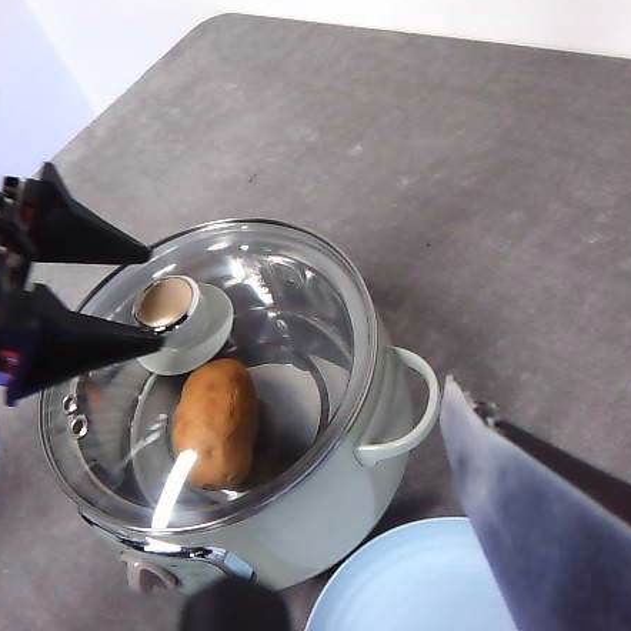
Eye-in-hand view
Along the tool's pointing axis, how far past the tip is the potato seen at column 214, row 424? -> around 25.5 centimetres
